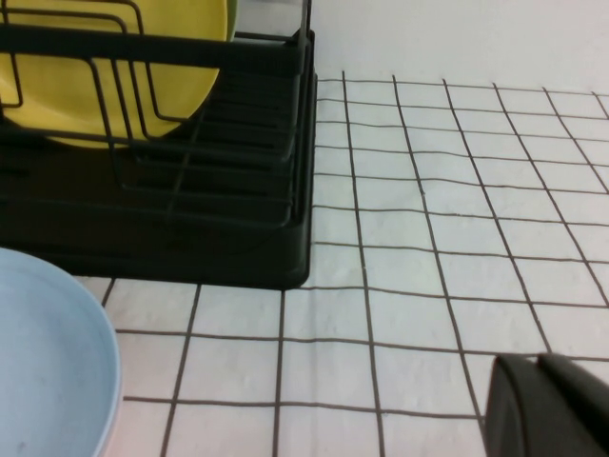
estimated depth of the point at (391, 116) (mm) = 547
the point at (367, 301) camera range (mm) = 364
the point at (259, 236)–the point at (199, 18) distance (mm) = 172
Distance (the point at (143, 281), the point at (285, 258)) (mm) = 91
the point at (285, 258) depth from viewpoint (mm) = 364
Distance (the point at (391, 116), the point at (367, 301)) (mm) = 243
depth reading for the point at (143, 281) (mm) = 364
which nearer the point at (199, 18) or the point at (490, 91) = point at (199, 18)
